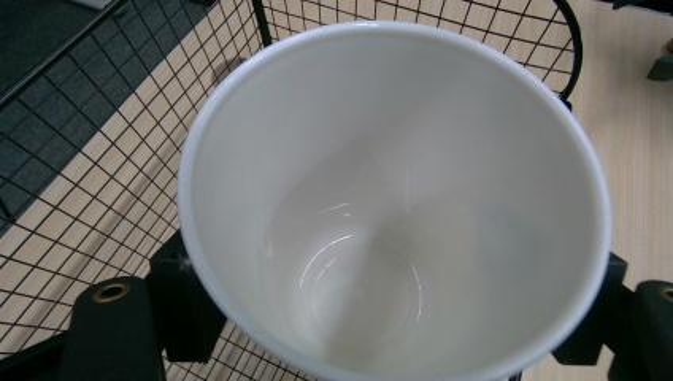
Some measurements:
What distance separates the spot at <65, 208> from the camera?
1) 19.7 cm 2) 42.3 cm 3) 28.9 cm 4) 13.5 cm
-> 3)
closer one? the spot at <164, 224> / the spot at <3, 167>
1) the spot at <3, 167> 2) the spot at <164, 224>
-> 2)
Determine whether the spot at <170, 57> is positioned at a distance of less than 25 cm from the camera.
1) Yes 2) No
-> 2)
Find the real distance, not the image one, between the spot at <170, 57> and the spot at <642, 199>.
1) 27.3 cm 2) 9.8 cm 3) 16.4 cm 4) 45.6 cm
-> 4)
